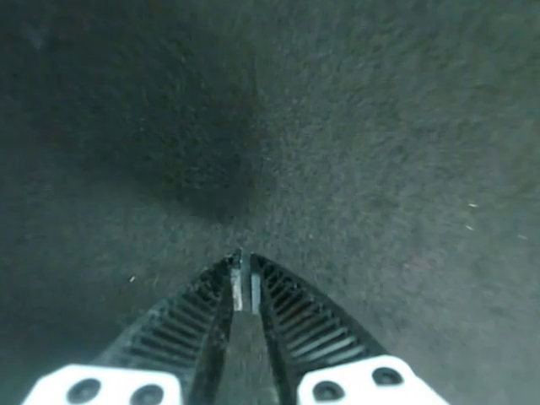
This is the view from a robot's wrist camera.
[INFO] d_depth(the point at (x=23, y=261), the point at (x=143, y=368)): 2.5 in
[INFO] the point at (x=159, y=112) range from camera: 5.0 in
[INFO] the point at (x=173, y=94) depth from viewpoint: 4.9 in
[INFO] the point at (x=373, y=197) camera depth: 5.4 in
